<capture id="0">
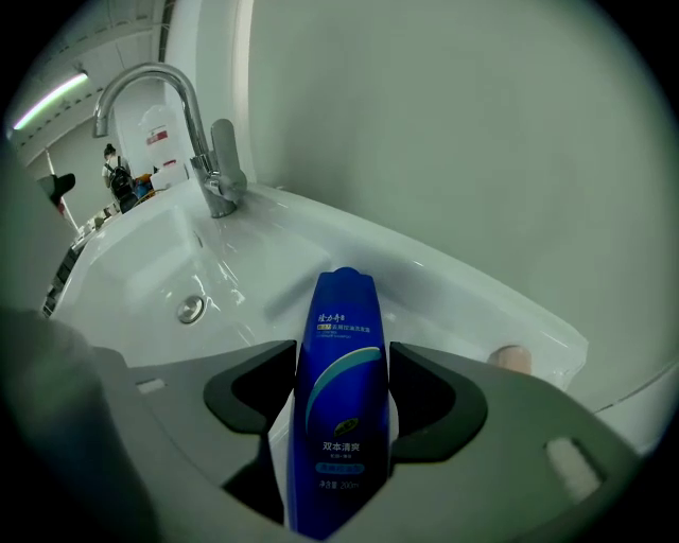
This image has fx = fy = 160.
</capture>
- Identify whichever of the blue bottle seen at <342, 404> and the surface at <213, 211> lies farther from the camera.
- the surface at <213, 211>
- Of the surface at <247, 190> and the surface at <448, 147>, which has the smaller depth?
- The closer one is the surface at <448, 147>.
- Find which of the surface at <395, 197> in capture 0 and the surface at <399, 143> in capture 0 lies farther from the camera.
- The more distant is the surface at <395, 197> in capture 0.
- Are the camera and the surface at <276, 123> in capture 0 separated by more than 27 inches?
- nope
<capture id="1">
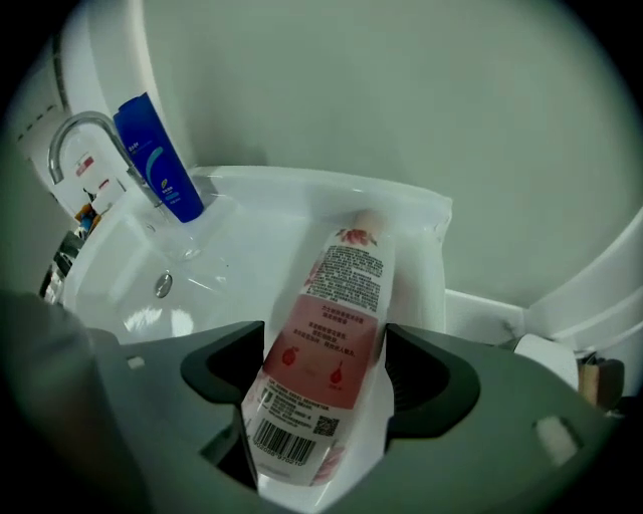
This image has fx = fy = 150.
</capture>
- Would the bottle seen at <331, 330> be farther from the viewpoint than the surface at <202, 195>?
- nope
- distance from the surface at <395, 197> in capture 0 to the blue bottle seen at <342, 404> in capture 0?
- Looks like 10.3 inches.
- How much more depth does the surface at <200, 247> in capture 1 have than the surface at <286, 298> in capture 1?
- 1.0 inches more distance.
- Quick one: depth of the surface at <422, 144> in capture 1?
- Maybe 6.8 inches.
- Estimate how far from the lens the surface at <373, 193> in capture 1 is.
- Roughly 5.4 inches from the viewpoint.
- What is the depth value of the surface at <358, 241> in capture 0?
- The depth is 5.5 inches.
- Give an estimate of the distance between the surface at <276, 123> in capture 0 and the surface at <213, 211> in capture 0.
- I'd say 10.8 inches.
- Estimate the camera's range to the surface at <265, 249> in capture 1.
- 6.5 inches from the camera.
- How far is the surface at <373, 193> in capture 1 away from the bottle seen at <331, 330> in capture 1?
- Approximately 5.0 inches.
